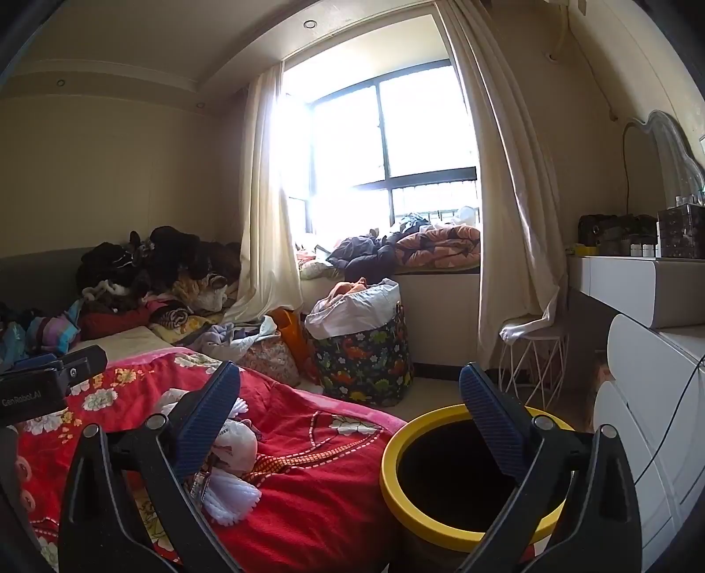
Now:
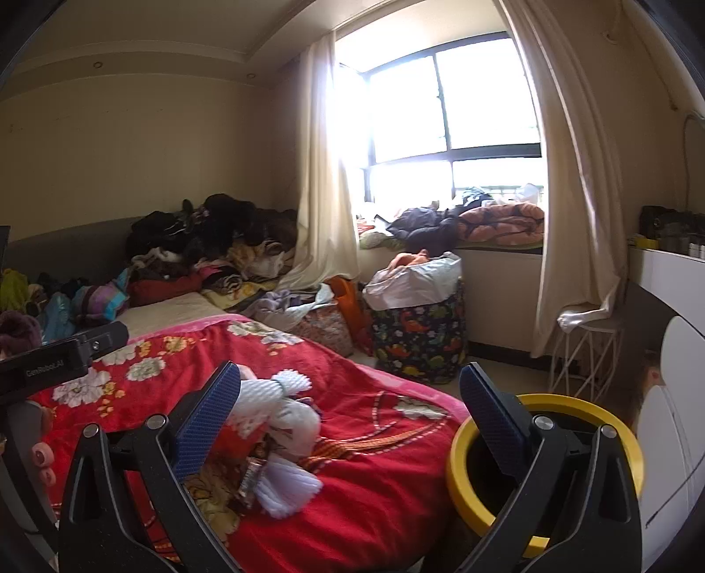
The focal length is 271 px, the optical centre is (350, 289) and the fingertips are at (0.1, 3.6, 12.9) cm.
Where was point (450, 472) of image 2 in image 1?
[382, 481]
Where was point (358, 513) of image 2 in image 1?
[300, 520]
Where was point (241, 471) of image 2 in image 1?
[189, 483]
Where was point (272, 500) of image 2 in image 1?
[218, 508]
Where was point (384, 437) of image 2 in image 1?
[320, 452]
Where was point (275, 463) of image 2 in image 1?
[218, 476]
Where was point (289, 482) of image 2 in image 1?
[231, 492]
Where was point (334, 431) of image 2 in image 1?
[274, 449]
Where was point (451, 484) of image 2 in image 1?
[385, 492]
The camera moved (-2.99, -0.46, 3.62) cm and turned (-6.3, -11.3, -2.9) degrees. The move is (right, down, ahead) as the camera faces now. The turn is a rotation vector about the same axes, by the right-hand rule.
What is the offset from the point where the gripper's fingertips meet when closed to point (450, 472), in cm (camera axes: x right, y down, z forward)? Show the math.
Same point in image 1: (382, 481)
Lens distortion: too large to triangulate
Depth by eye: about 22.2 cm
Right of the camera: about 10.5 cm
Down from the camera: about 19.2 cm
Offset = (right, down, depth) - fingertips = (10.5, 19.2, 22.2) - (0.1, 3.6, 12.9) = (10.4, 15.6, 9.3) cm
Would closing now pinch that exact spot? no
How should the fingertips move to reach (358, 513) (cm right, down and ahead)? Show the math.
Same point in image 1: (300, 520)
Lens distortion: too large to triangulate
Depth by eye: about 20.0 cm
Right of the camera: about 0.8 cm
Down from the camera: about 22.3 cm
Offset = (right, down, depth) - fingertips = (0.8, 22.3, 20.0) - (0.1, 3.6, 12.9) = (0.7, 18.7, 7.1) cm
Would closing now pinch that exact spot? no
